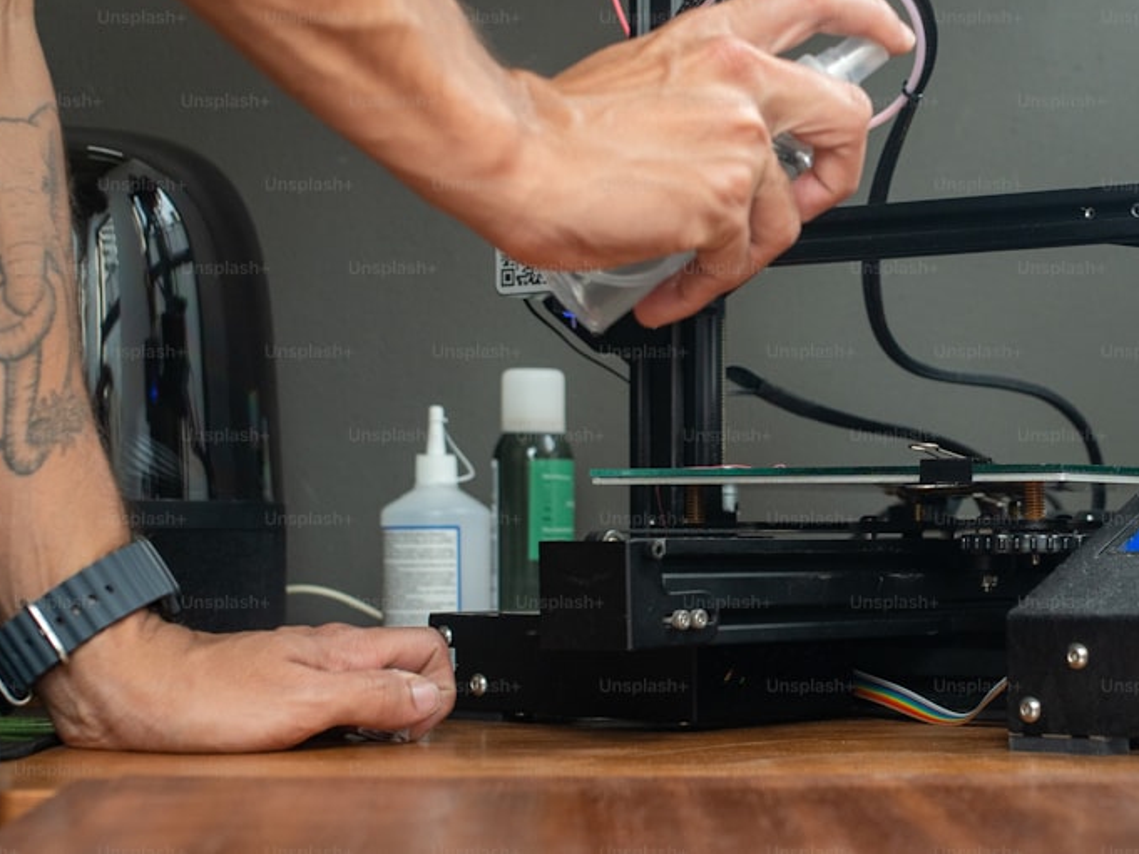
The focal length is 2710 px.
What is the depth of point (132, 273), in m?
1.234
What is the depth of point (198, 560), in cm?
112.3
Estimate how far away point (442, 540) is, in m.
1.197
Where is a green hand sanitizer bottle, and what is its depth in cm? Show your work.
Location: (531, 480)
Opposite edges: (522, 612), (539, 370)
Apparent size = √((539 - 522)² + (612 - 370)²) = 243 px
Real size ≈ 11.5 cm
Depth = focal length · real size / apparent size = 2710 · 11.5 / 243 = 128.3 cm
